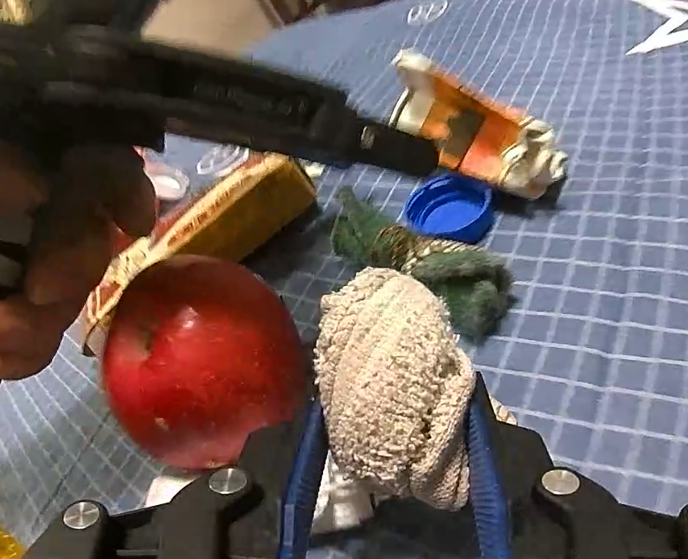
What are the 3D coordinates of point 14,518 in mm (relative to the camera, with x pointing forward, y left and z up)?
(220, 201, -143)

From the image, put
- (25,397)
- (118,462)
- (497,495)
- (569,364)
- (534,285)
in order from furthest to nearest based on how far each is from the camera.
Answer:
1. (25,397)
2. (118,462)
3. (534,285)
4. (569,364)
5. (497,495)

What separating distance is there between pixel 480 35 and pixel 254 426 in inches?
14.02

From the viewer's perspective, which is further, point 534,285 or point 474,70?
point 474,70

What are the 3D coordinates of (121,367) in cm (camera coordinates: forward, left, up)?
(15.5, 7.7, -3.0)

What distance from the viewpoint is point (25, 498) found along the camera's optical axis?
22.8 cm

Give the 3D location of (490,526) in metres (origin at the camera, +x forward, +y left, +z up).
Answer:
(0.073, -0.024, -0.042)

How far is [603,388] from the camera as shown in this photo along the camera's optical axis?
143 mm

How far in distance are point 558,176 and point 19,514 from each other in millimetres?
352

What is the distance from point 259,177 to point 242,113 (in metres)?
0.130

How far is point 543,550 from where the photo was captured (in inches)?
2.42

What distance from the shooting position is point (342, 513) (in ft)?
0.449

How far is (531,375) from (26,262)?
0.173 metres

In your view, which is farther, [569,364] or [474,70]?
[474,70]

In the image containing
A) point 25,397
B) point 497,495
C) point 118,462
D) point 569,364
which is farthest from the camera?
point 25,397

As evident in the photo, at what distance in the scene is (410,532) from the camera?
0.141 metres

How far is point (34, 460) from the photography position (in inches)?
9.67

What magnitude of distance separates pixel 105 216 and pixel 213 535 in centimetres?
11.7

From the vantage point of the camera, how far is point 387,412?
0.320 ft

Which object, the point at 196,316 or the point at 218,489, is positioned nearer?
the point at 218,489

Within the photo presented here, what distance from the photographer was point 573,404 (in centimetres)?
14.5

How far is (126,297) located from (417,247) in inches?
4.37

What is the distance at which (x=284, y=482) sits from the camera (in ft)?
0.263
